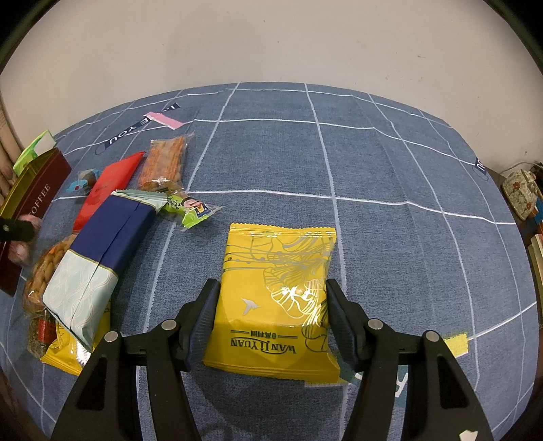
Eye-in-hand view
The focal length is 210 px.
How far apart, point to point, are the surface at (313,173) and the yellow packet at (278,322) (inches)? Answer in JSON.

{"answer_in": 5.2}

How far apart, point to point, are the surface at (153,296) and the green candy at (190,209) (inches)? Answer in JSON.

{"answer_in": 2.5}

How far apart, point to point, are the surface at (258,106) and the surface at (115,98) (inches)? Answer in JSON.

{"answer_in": 15.5}

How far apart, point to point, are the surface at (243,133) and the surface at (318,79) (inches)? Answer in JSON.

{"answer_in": 9.1}

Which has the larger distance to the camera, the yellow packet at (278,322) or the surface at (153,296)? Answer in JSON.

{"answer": "surface at (153,296)"}

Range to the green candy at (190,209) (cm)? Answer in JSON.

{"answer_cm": 13.0}

